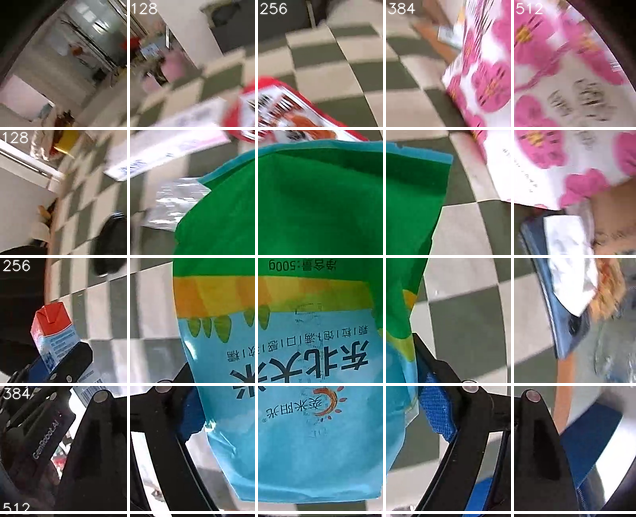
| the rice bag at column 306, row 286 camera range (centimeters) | 8 |
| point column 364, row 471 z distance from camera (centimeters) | 8 |
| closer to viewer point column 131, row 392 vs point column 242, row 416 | point column 242, row 416 |
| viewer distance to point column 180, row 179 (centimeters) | 23 |
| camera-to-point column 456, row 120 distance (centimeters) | 20 |
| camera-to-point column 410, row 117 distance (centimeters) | 20 |
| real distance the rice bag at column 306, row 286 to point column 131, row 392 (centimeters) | 29 |
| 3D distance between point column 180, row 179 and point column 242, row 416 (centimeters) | 26 |
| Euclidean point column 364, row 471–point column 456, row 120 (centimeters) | 31 |
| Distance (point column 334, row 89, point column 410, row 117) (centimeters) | 9 |
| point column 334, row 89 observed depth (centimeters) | 22 |
